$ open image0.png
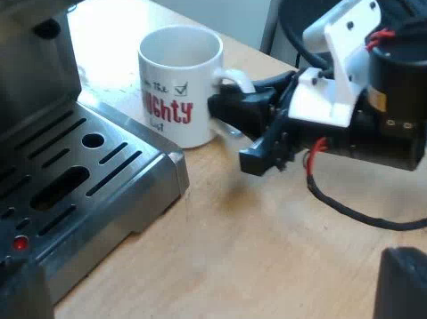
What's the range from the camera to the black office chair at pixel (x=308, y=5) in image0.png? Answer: 1.12m
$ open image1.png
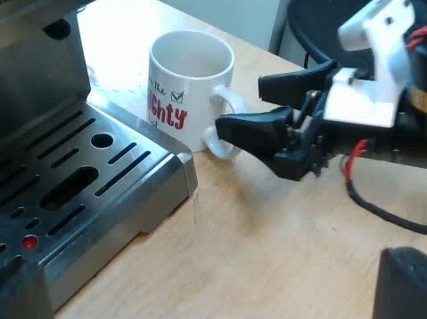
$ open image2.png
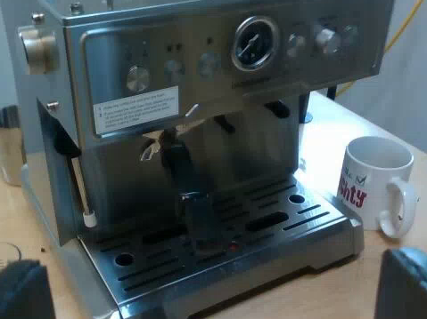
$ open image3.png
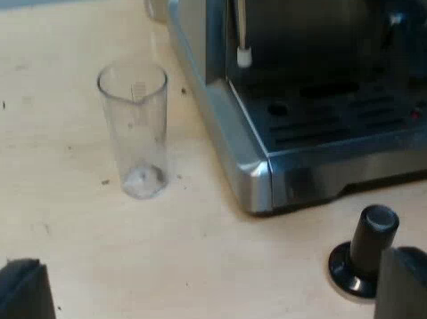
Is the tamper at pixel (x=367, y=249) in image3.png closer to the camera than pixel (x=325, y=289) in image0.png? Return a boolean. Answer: true
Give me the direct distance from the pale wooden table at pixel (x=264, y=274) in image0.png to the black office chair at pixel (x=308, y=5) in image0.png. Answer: 0.80m
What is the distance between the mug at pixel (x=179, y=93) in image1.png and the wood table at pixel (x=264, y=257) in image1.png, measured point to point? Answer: 0.16m
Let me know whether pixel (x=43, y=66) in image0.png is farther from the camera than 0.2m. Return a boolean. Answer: true
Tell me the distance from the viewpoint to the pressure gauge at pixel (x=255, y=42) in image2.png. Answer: 0.44m
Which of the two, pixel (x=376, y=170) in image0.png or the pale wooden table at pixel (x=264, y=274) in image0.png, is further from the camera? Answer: pixel (x=376, y=170) in image0.png
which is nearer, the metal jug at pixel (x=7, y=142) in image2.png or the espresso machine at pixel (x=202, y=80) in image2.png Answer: the espresso machine
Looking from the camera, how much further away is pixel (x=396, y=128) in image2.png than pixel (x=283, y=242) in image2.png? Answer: 1.06m
